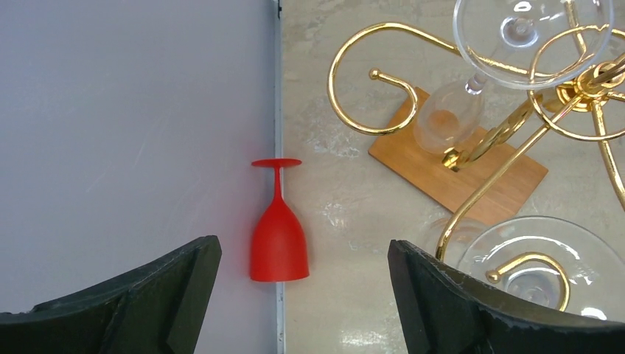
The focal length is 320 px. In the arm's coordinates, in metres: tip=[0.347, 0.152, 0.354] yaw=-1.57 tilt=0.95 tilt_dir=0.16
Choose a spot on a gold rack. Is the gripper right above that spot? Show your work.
Gold rack: at (582, 95)
Going straight down, the gripper lands at: (356, 216)
Error right in the image ≈ 0.131 m
Error up in the image ≈ 0.064 m
Image right, in the arm's axes = (cos(yaw), sin(yaw)) = (cos(-1.57), sin(-1.57)) = (0.001, -1.000)
Image up, in the arm's axes = (-sin(yaw), cos(yaw)) = (1.000, 0.001)
Move = error right * image right + error up * image up = 0.131 * (0.001, -1.000) + 0.064 * (1.000, 0.001) = (0.064, -0.131) m
Goal = tip + move = (0.347, 0.152) + (0.064, -0.131) = (0.411, 0.021) m
Length of the move = sqrt(0.064^2 + (-0.131)^2) = 0.146 m
Lined up (within 0.02 m)? 0.146 >= 0.02, so no
